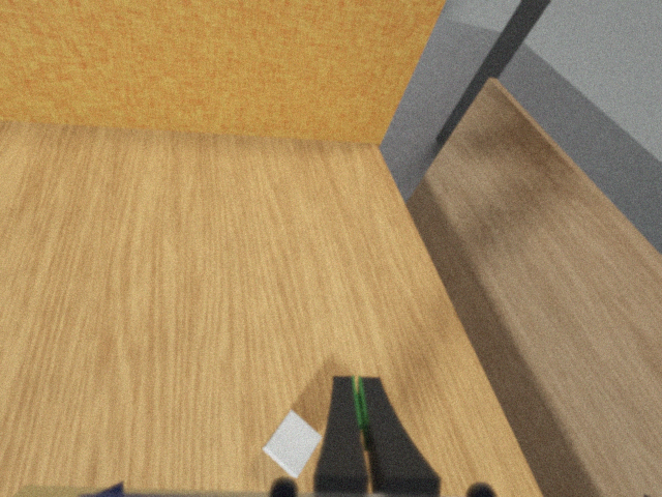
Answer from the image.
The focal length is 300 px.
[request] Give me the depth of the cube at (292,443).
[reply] roughly 301mm
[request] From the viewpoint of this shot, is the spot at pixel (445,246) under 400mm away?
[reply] nope
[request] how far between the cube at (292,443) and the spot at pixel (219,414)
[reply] roughly 92mm
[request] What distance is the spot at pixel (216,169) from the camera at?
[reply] roughly 535mm
